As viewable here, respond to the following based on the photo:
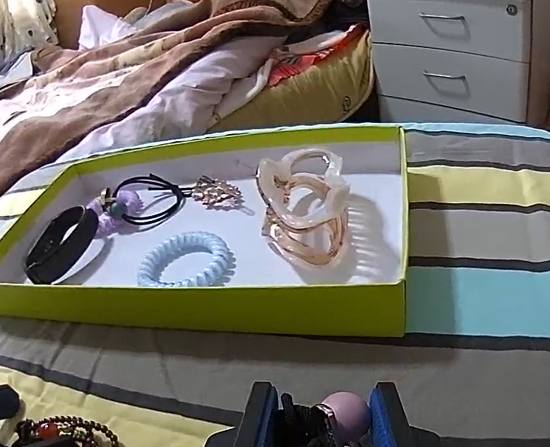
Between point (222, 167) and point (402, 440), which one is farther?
point (222, 167)

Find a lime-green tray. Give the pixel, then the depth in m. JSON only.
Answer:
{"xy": [210, 312], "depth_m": 0.194}

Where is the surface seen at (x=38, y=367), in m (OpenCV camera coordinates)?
(-0.136, 0.075, 0.211)

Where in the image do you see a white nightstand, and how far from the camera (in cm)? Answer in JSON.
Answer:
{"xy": [463, 46], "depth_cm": 81.3}

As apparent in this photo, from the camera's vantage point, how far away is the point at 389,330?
0.177 meters

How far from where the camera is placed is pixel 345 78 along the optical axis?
0.988 m

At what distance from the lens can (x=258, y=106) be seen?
878mm

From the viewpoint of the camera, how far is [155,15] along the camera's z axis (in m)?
1.743

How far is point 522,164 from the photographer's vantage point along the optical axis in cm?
27.2

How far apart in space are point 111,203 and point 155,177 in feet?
0.139

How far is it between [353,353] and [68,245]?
0.193 metres

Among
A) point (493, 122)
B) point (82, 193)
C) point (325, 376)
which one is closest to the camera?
point (325, 376)

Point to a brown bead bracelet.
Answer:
(76,445)

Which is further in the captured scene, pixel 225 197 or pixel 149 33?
pixel 149 33

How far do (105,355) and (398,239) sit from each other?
0.170 m

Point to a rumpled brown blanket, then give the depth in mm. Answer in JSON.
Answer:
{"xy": [55, 126], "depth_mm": 758}

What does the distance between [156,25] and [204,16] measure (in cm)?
19.2

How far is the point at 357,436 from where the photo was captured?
10.3 cm

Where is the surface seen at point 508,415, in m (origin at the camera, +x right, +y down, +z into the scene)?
(0.088, 0.071, 0.136)

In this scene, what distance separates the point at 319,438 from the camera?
101mm

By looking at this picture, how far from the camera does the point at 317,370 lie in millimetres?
175
